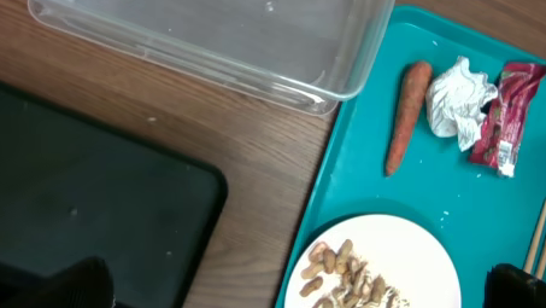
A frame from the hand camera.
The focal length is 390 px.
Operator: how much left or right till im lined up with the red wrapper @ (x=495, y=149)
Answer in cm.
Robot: Maybe 21.2 cm right.
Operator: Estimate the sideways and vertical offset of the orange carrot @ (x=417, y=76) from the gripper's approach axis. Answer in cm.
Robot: The gripper should go 12.3 cm right and 4.9 cm down.
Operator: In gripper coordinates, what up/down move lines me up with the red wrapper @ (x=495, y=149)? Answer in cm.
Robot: The up/down offset of the red wrapper @ (x=495, y=149) from the tool axis, in gripper coordinates, is 12.2 cm down.
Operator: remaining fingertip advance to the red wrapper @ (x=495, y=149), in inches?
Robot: Estimated 11.9 in.
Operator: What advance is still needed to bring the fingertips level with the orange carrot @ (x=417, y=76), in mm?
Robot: That'd be 326 mm.
